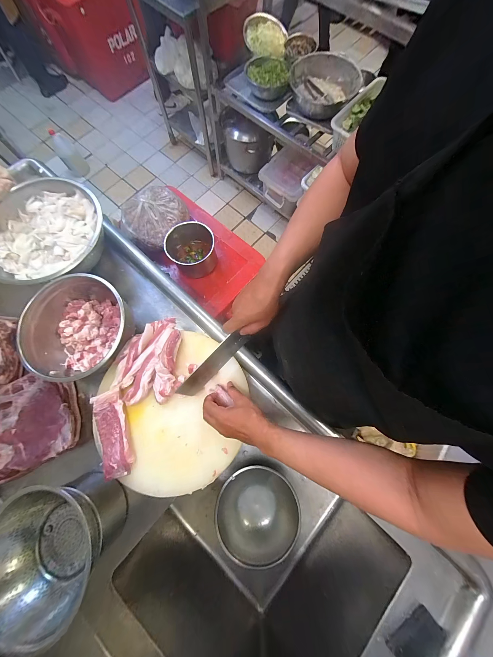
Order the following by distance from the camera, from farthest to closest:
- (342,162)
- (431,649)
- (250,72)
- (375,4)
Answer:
(250,72)
(375,4)
(431,649)
(342,162)

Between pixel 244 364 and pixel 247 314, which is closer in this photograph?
pixel 247 314

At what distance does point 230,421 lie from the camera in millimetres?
415

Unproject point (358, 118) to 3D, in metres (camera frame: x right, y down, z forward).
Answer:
(0.524, -0.985, 1.017)

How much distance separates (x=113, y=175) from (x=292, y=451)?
2207 mm

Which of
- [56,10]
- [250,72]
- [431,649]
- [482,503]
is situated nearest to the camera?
[482,503]

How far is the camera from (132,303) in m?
0.67

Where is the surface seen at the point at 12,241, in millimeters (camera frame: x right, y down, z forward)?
(-647, -240, 599)

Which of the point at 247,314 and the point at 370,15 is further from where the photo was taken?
the point at 370,15

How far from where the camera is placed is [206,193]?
5.513 feet

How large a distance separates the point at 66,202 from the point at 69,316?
308mm

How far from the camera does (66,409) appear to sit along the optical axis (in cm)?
54.2

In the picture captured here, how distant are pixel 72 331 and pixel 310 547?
1038 millimetres

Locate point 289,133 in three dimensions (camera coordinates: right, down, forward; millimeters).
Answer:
(228, -1025, 1138)

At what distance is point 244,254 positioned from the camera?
97.3 centimetres

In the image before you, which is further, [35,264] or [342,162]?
[35,264]

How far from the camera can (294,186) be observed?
4.285 feet

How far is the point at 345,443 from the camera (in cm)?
35.4

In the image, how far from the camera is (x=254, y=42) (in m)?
1.10

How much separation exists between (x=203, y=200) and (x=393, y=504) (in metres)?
1.93

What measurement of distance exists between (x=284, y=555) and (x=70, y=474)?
68.1 cm

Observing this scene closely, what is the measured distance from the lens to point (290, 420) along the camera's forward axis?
602 millimetres

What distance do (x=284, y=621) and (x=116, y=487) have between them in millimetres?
561
